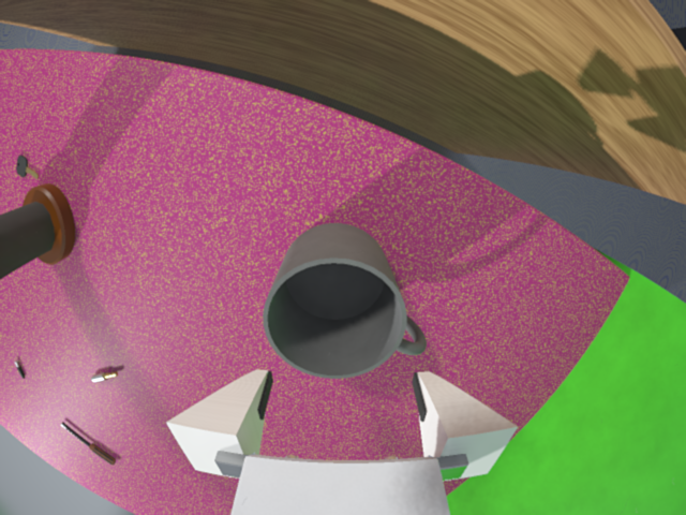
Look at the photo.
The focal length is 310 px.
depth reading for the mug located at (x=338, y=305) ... 27 cm.
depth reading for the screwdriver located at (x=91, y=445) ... 38 cm.
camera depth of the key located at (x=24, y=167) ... 21 cm.
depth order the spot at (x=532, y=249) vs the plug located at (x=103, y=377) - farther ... The plug located at (x=103, y=377).
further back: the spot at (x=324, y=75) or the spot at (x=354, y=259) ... The spot at (x=324, y=75).
